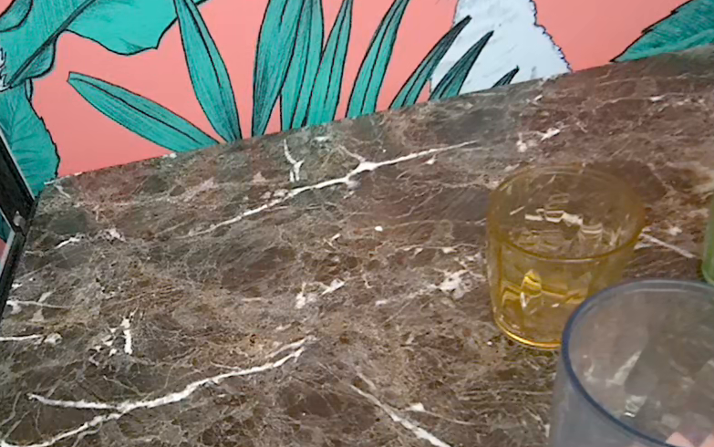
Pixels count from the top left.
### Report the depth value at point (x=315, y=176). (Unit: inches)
24.4 in

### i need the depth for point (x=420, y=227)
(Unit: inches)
21.9 in

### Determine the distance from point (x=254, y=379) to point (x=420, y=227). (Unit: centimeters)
19.4 cm

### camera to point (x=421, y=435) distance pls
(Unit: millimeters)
413 mm

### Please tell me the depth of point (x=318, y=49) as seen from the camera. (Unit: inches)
25.7 in

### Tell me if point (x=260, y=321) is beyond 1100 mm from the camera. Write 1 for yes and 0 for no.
0

